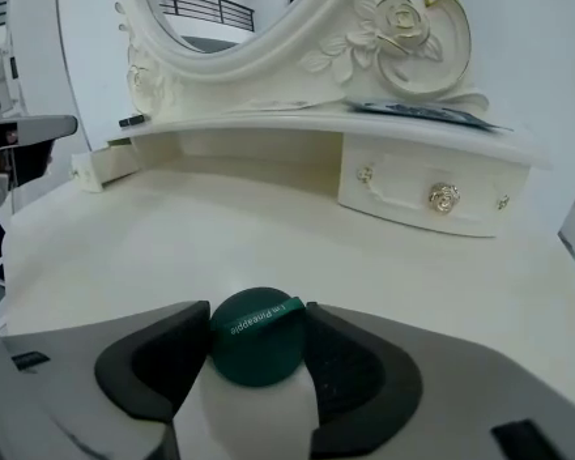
Measured from the camera, the dark green round container at x=255, y=337 is 8.5 cm away.
Seen from the camera, the surface at x=124, y=307 lies at a depth of 10.9 cm.
The distance of the surface at x=195, y=113 from the dark green round container at x=255, y=337 is about 39.4 cm.
The surface at x=260, y=49 has a depth from the camera of 20.1 cm.
Of the two, the surface at x=132, y=199 and the surface at x=96, y=75, the farther is the surface at x=96, y=75.
The distance from the camera to the surface at x=281, y=56 comes out to 20.4 cm.
The camera sees the surface at x=377, y=120 at a depth of 12.8 cm.
